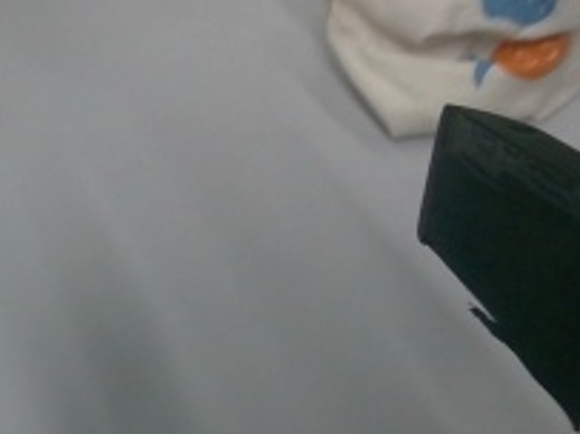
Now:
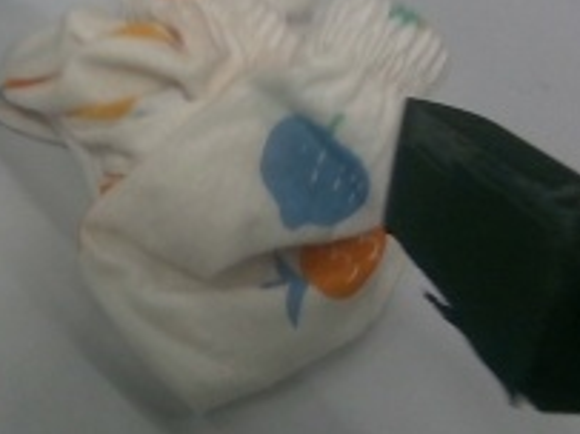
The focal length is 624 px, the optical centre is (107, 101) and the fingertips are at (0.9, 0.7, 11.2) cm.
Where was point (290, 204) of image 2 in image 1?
[491, 1]
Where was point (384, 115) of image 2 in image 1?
out of view
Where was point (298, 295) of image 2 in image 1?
[484, 69]
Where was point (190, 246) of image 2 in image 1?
[410, 17]
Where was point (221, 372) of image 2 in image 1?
[415, 105]
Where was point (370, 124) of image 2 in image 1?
out of view
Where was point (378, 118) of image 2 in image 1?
out of view
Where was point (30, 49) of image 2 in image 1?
out of view
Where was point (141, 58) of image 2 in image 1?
out of view
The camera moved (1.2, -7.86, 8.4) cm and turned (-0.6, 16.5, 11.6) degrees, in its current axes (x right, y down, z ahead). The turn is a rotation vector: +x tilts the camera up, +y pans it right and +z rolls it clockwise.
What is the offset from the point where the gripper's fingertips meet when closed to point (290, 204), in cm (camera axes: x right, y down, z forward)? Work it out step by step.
Match in image 1: (491, 1)
Lens distortion: small
Corrected for the turn = (491, 1) rotated by (0.6, -16.5, -11.6) degrees = (253, -44)
Parallax in y = -44 - 204 = -248 px
Pixels from centre = -44 - 101 = -145 px
Depth = (focal length * move down - pixels from centre * move ahead) / parallax = (624 * (-7.86) - (-145) * 8.4) / (-248) = (-4904.64 - (-1218)) / (-248) = -3686.64 / (-248) = 14.9 cm
Right of the camera = (x - centre x) * depth / focal length = (290 - 107) * 14.9 / 624 = 4.4 cm
Down from the camera = (y - centre y) * depth / focal length = (204 - 101) * 14.9 / 624 = 2.5 cm
From the fingertips = (right, down, depth) - fingertips = (4.4, 2.5, 14.9) - (0.9, 0.7, 11.2) = (3.5, 1.8, 3.7) cm
Between the fingers? no
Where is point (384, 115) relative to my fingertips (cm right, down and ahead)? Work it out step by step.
Match in image 1: out of view, so can't triangulate
Estimated depth ~ 14.3 cm
Right of the camera = (x - centre x) * depth / focal length = (384 - 107) * 14.3 / 624 = 6.3 cm
Down from the camera = (y - centre y) * depth / focal length = (115 - 101) * 14.3 / 624 = 0.3 cm
From the fingertips = (right, down, depth) - fingertips = (6.3, 0.3, 14.3) - (0.9, 0.7, 11.2) = (5.4, -0.4, 3.1) cm
Between the fingers? no
